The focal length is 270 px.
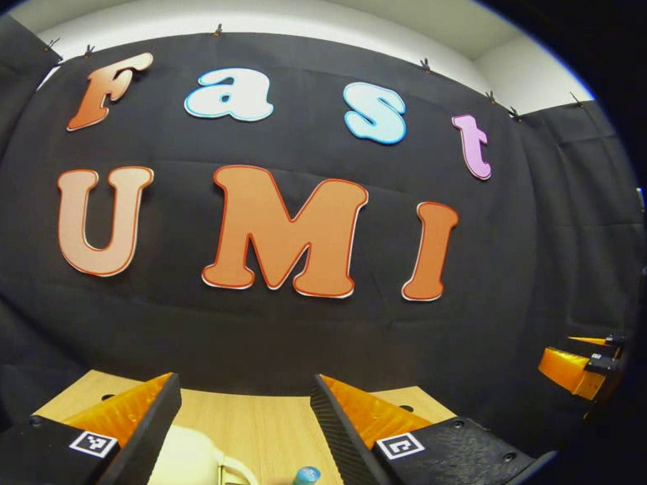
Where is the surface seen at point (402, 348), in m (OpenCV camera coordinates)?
(0.269, 0.363, 0.761)

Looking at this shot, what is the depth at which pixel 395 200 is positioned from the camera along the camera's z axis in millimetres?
737

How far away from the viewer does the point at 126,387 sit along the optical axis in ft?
1.716

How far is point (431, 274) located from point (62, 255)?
1070 millimetres

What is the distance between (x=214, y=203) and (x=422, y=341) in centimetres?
77.7

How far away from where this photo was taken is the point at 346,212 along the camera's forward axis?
67.9 centimetres

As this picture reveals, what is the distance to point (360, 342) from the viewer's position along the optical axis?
71.4cm

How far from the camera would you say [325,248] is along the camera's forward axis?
2.179 feet

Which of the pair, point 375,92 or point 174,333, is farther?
point 375,92

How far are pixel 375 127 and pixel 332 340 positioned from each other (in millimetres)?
693

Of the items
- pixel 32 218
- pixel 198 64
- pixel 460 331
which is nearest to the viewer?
pixel 32 218

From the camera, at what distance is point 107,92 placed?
0.492 meters

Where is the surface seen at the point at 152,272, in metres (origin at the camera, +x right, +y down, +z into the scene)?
(-0.411, 0.080, 0.545)

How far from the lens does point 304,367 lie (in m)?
0.689

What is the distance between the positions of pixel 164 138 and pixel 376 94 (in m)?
0.653

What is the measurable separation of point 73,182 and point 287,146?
0.594 m

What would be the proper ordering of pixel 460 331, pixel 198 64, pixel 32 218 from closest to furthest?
1. pixel 32 218
2. pixel 198 64
3. pixel 460 331

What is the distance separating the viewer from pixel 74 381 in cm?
48.0

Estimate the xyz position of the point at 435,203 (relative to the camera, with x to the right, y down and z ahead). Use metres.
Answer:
(0.356, -0.138, 0.779)

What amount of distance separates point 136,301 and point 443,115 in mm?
1221

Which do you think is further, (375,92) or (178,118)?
(375,92)

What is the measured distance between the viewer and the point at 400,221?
2.429 ft

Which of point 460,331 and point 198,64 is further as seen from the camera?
point 460,331
